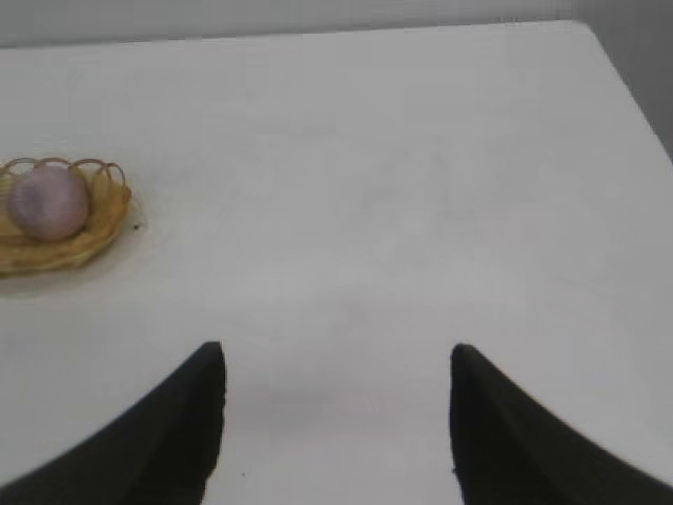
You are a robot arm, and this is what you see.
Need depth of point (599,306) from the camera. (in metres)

0.399 m.

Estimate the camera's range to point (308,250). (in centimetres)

45.1 cm.

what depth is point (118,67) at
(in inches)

25.7 in.

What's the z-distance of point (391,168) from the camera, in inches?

20.1 in.

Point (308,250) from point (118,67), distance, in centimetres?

38.2 cm.

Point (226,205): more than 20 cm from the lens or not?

Yes.

